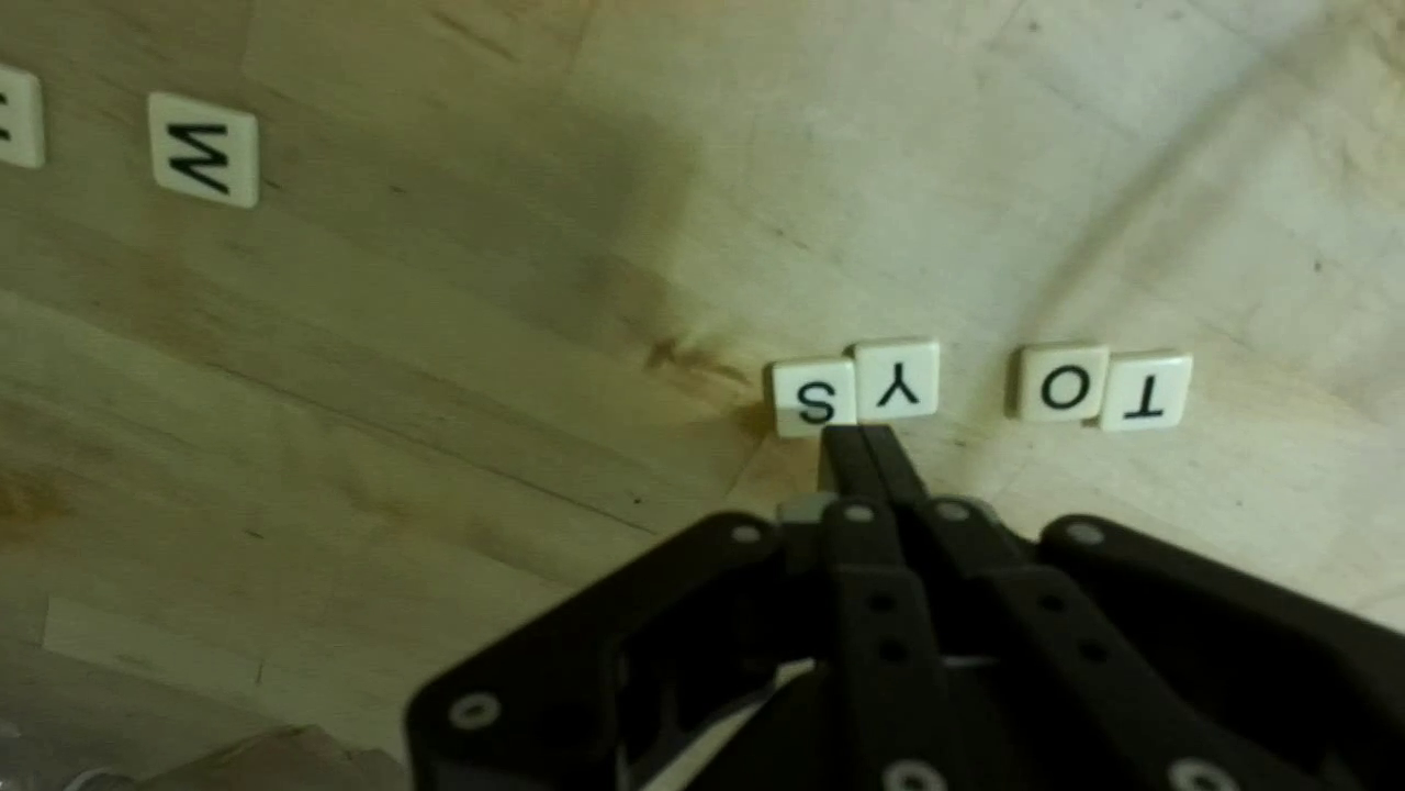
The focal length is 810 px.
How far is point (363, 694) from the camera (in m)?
0.245
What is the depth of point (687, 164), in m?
0.163
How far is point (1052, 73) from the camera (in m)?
0.153
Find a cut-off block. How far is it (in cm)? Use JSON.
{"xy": [19, 118], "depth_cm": 15.5}
